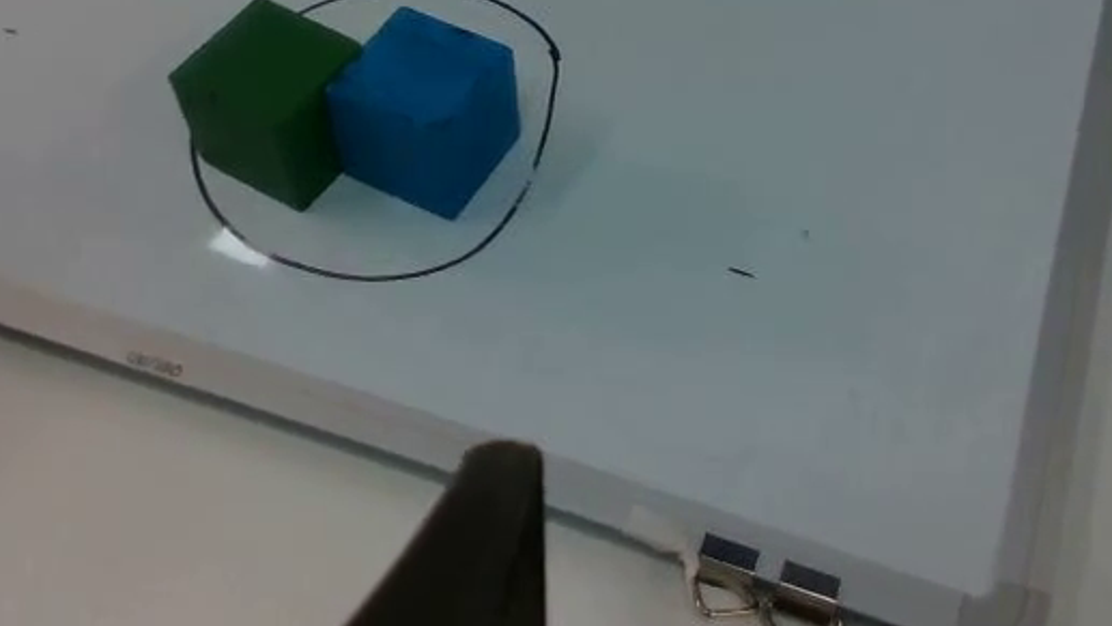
Which way in the image would the blue cube at (x=422, y=106) need to slide to cover the green cube at (x=250, y=91), right or left?
left
Which of the blue cube at (x=422, y=106) or the green cube at (x=250, y=91) would a right-to-left scan of the image pass over first?
the blue cube
